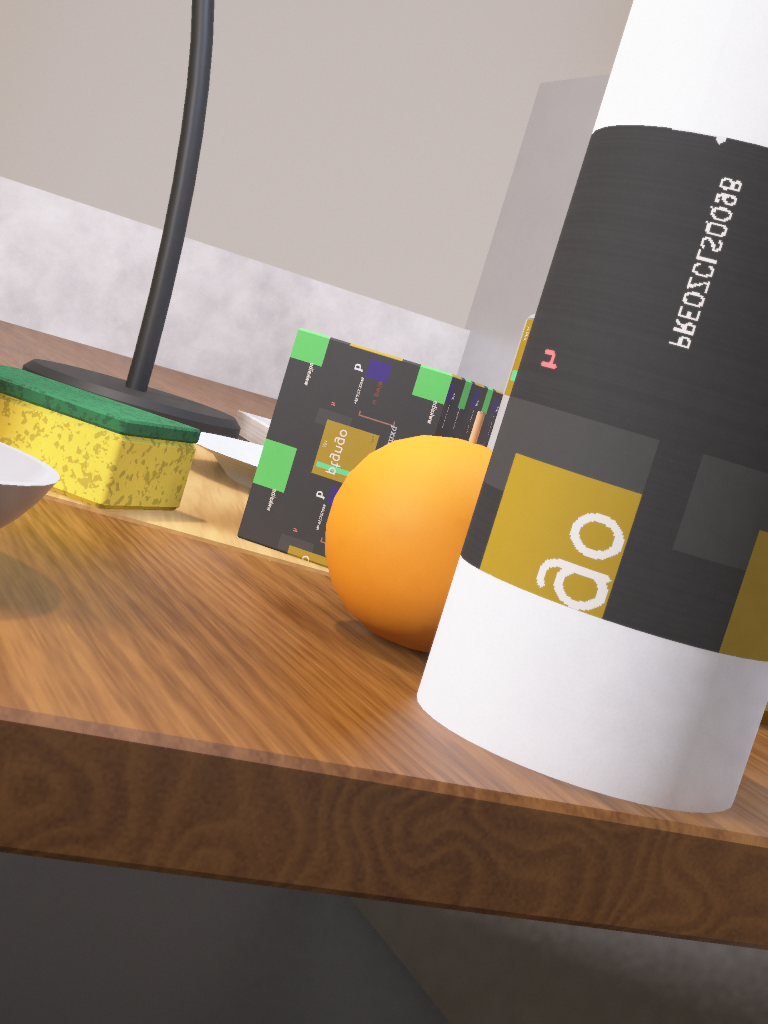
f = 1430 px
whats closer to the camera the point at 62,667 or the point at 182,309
In the comparison between the point at 62,667 and the point at 182,309, the closer to the camera is the point at 62,667.

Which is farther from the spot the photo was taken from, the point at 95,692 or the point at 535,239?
Checking the point at 95,692 against the point at 535,239, the farther from the camera turns out to be the point at 535,239.

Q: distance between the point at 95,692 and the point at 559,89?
The vector from the point at 95,692 to the point at 559,89 has a length of 1.81 meters.

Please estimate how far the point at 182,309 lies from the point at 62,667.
Taking depth into account, the point at 182,309 and the point at 62,667 are 1.61 meters apart.

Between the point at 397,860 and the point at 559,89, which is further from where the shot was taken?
Between the point at 559,89 and the point at 397,860, the more distant from the lens is the point at 559,89.

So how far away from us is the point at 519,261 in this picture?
The point at 519,261 has a depth from the camera of 1.96 meters.

